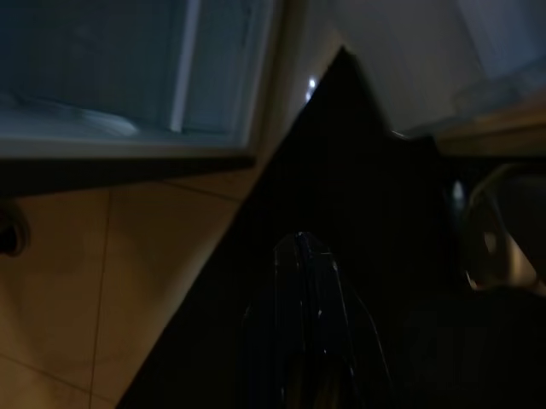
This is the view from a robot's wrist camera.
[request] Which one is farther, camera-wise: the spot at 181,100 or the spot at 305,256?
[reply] spot at 181,100
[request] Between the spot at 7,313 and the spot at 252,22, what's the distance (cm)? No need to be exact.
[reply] 97
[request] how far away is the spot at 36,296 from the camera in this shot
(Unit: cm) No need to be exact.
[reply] 88
